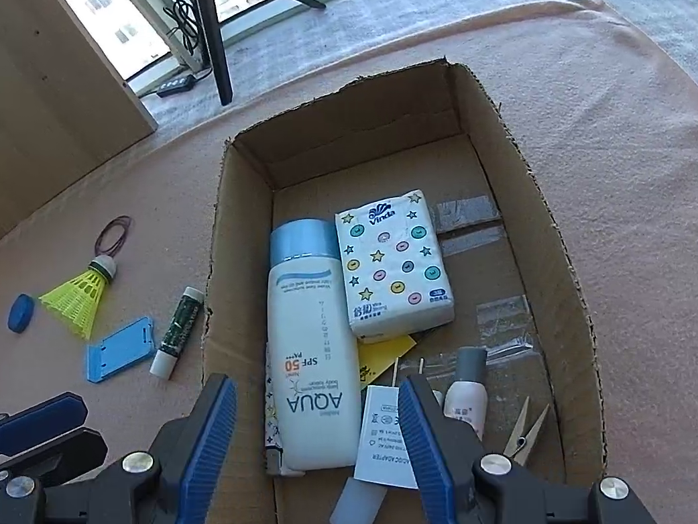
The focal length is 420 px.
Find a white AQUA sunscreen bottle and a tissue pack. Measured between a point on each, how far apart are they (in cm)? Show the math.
White AQUA sunscreen bottle: at (308, 348), depth ≈ 20.2 cm
Tissue pack: at (395, 261), depth ≈ 20.6 cm
Offset across the image ≈ 6.1 cm
Depth offset = 20.6 − 20.2 = 0.4 cm
Straight-line distance = √(offset across the image² + depth offset²) = √(6.1² + 0.4²) = 6.1 cm
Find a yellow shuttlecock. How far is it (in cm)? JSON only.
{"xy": [80, 298], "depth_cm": 31.5}
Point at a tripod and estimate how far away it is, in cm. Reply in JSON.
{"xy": [206, 12], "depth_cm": 35.2}
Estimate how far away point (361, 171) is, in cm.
28.0
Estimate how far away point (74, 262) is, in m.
0.40
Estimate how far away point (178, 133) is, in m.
0.42
